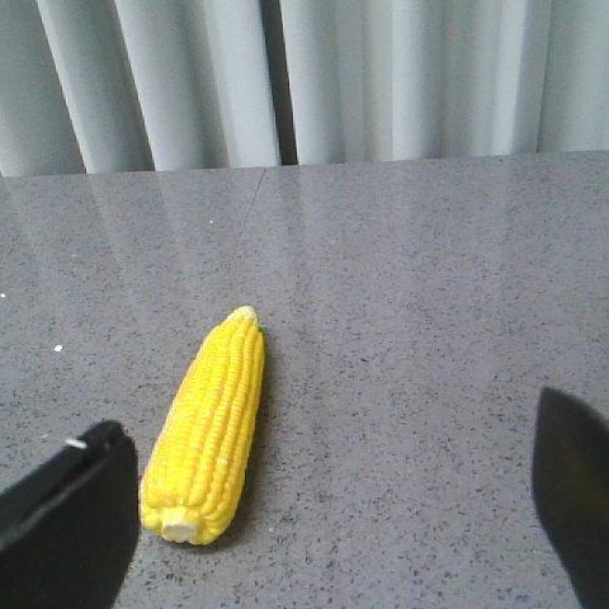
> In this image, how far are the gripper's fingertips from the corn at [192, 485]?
20.9 centimeters
